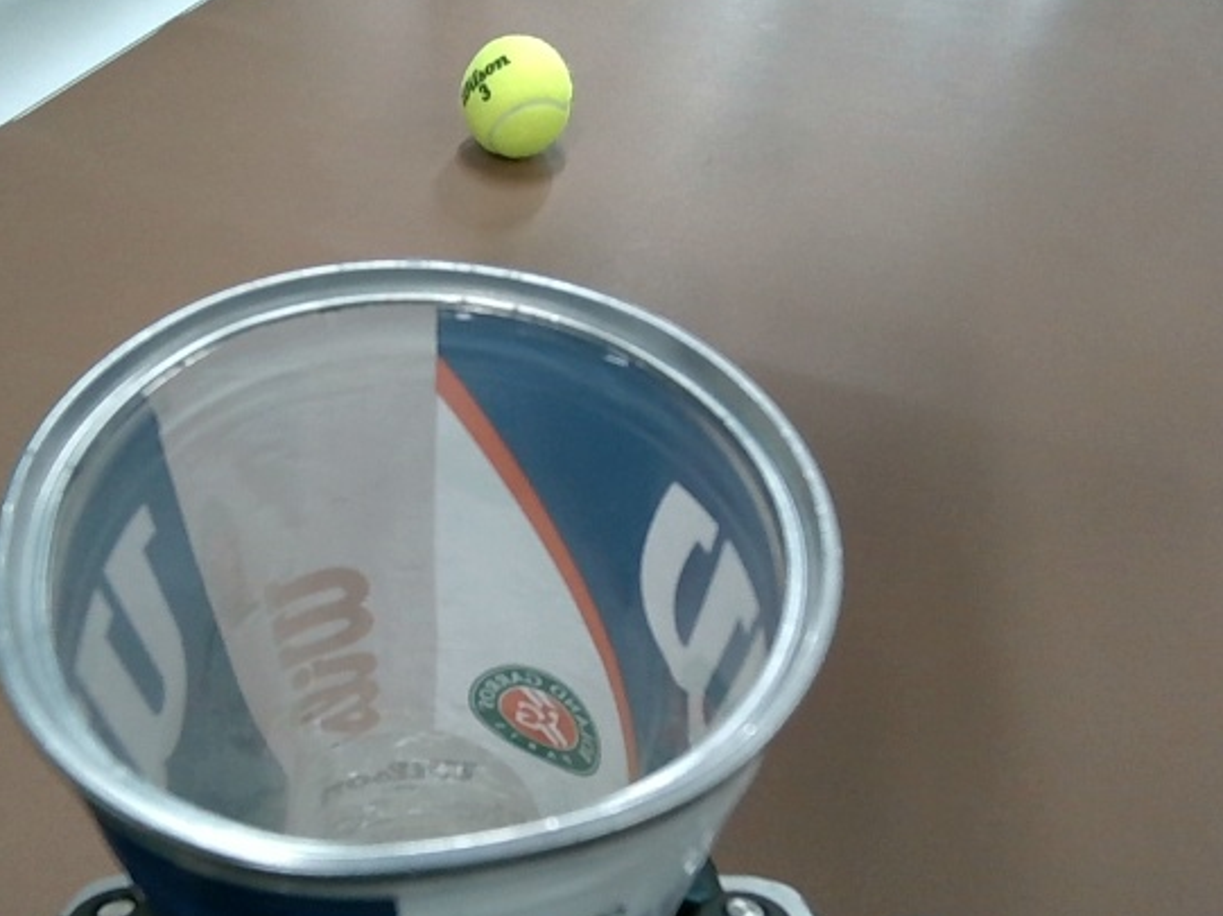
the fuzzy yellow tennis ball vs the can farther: the fuzzy yellow tennis ball
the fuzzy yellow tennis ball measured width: 6.4 cm
